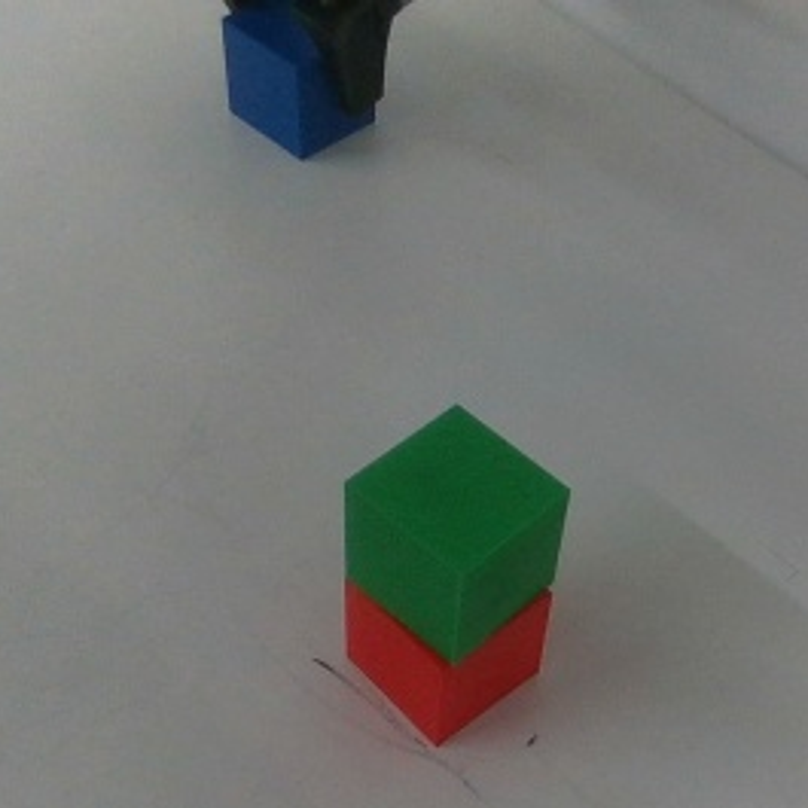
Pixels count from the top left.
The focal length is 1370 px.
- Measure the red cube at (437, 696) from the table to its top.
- 4.5 cm.
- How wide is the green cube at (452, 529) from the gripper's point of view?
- 6.7 cm.
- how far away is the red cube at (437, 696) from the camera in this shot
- 45.8 cm.
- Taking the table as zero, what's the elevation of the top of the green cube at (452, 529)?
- 10.0 cm.
